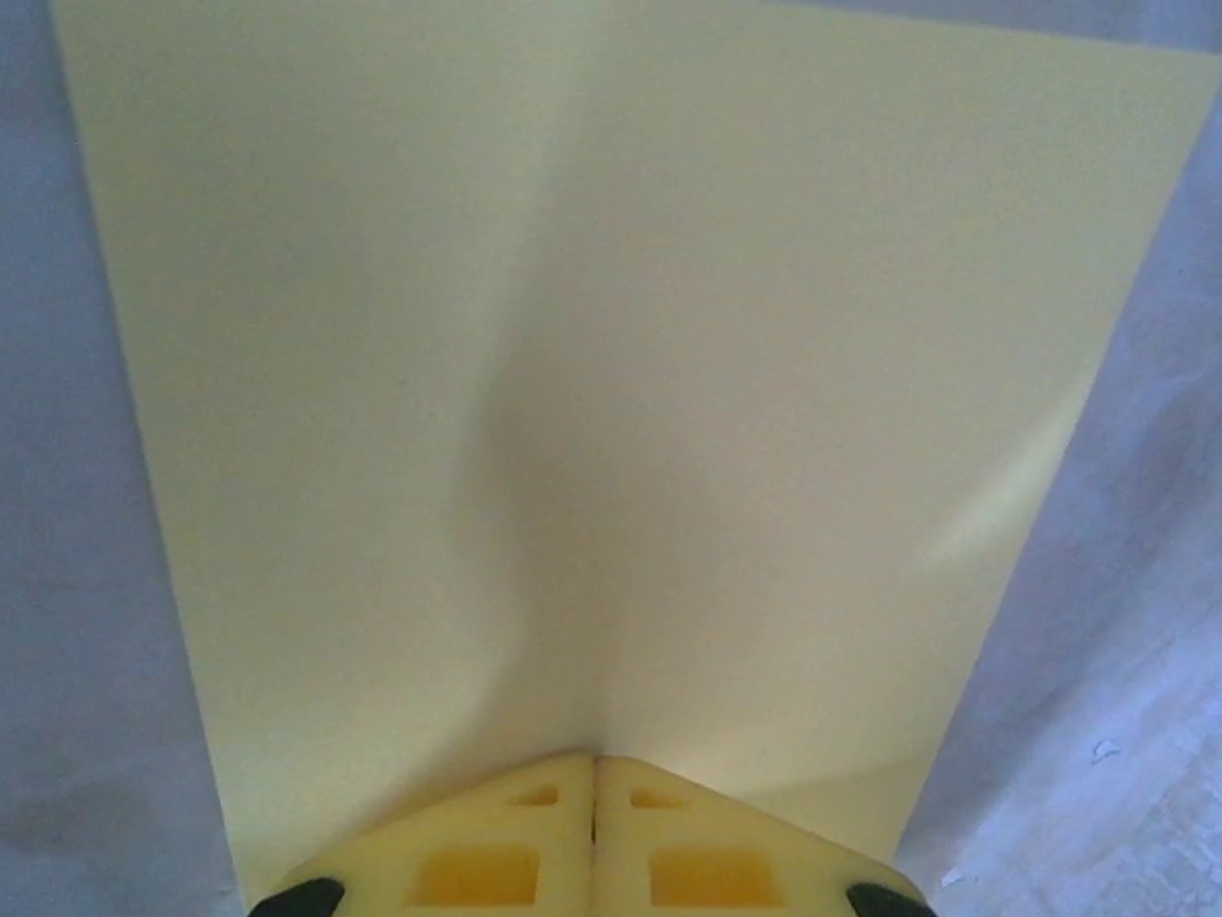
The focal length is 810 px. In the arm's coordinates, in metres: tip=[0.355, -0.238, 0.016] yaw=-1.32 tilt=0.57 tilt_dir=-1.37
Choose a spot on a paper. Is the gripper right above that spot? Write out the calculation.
Paper: at (621, 394)
Going straight down, the gripper lands at: (594, 795)
Gap right in the image: about 0.002 m
Gap up in the image: about 0.049 m
Image right, in the arm's axes = (cos(yaw), sin(yaw)) = (cos(-1.32), sin(-1.32)) = (0.248, -0.969)
Image up, in the arm's axes = (-sin(yaw), cos(yaw)) = (0.969, 0.248)
Move = gap right * image right + gap up * image up = 0.002 * (0.248, -0.969) + 0.049 * (0.969, 0.248) = (0.048, 0.010) m
New position = tip + move = (0.355, -0.238) + (0.048, 0.010) = (0.403, -0.228) m
Length of the move = sqrt(0.048^2 + 0.010^2) = 0.049 m
Lined up (within 0.02 m)? 0.049 >= 0.02, so no
